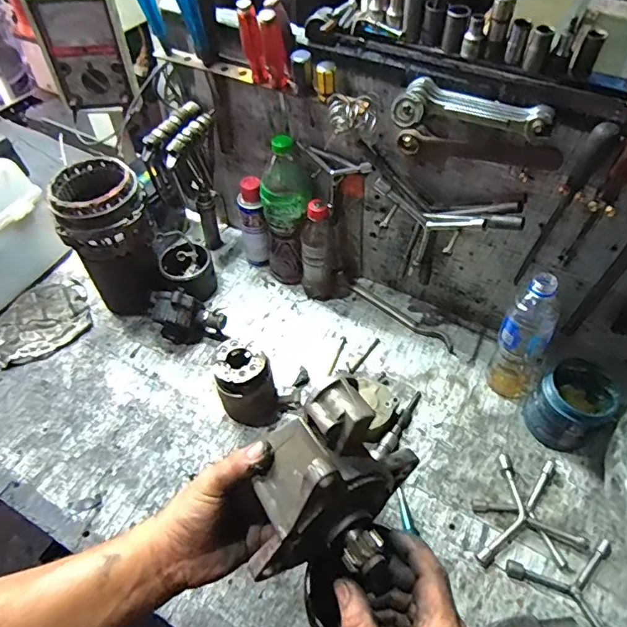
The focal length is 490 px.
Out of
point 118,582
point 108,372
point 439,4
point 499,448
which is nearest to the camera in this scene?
point 118,582

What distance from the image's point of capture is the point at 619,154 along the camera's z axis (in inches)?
19.31

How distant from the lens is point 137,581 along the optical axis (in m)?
0.405

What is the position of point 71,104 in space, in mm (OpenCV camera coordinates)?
(-389, -338, 776)

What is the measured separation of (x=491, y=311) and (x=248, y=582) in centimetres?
52.0

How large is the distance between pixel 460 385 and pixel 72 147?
2.495 feet

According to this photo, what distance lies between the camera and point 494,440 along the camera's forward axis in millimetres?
695

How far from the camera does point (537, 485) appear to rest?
0.653m

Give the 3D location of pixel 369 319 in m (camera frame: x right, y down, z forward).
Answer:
(0.094, 0.009, 0.828)

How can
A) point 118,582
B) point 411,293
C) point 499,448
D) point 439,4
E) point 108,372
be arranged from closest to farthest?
point 118,582
point 439,4
point 499,448
point 108,372
point 411,293

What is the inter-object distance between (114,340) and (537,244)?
0.660 metres

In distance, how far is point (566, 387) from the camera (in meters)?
0.696

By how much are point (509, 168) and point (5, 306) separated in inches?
32.43

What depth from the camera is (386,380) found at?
0.755 metres

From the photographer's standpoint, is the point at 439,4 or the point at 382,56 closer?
the point at 439,4

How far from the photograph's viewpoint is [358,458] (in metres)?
0.399

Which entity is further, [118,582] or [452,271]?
[452,271]

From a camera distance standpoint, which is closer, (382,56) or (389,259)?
(382,56)

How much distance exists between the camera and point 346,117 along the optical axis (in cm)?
58.3

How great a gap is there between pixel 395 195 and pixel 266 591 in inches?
20.19

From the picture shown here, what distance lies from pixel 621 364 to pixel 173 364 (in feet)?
2.176

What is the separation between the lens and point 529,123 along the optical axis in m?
0.500

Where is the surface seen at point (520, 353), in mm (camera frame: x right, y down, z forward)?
(280, 53, 663)
